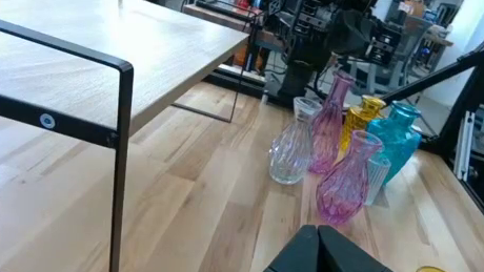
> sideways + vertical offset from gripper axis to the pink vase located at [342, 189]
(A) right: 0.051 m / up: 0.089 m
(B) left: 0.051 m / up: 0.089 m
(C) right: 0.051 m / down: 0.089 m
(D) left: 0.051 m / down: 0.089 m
C
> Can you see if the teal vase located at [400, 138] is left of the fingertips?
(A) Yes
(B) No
B
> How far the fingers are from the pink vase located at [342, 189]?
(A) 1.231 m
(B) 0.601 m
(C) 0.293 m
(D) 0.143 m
C
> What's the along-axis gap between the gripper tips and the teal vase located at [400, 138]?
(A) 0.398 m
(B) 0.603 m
A
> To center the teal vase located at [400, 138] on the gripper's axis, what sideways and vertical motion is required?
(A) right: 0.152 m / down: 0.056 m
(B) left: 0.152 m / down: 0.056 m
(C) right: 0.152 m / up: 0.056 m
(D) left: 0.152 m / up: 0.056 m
A
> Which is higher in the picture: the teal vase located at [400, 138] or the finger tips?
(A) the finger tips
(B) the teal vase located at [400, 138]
B
